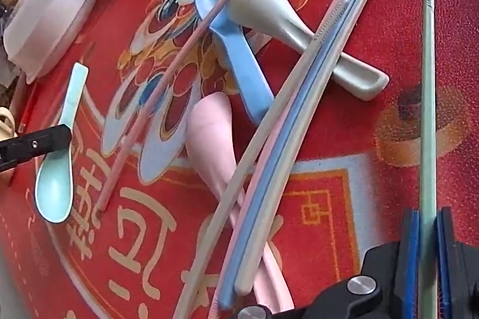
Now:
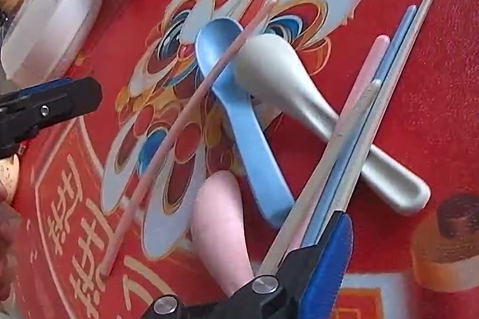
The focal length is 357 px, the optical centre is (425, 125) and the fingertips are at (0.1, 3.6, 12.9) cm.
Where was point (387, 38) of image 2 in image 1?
out of view
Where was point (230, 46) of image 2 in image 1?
out of view
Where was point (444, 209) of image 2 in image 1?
[404, 97]
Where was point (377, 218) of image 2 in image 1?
[345, 109]
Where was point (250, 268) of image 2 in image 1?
[235, 164]
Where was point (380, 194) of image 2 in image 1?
[347, 87]
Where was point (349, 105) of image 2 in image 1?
[323, 21]
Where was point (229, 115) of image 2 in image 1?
[224, 43]
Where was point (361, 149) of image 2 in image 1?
[333, 52]
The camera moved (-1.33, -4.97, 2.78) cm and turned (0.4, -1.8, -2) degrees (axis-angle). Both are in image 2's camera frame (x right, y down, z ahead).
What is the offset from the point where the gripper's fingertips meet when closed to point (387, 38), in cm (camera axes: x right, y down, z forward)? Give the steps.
Same point in image 1: out of view, so can't triangulate
Estimated depth ≈ 17.9 cm
Right of the camera = (x - centre x) * depth / focal length = (387 - 425) * 17.9 / 357 = -1.9 cm
Down from the camera = (y - centre y) * depth / focal length = (38 - 125) * 17.9 / 357 = -4.4 cm
From the fingertips = (right, down, depth) - fingertips = (-1.9, -4.4, 17.9) - (0.1, 3.6, 12.9) = (-2.0, -8.0, 5.0) cm
Between the fingers? no
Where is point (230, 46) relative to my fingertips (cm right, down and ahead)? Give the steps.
Same point in image 1: out of view, so can't triangulate
Estimated depth ≈ 18.5 cm
Right of the camera ≈ -11.6 cm
Down from the camera ≈ -4.7 cm
From the fingertips = (right, down, depth) - fingertips = (-11.6, -4.7, 18.5) - (0.1, 3.6, 12.9) = (-11.7, -8.3, 5.6) cm
Between the fingers? no
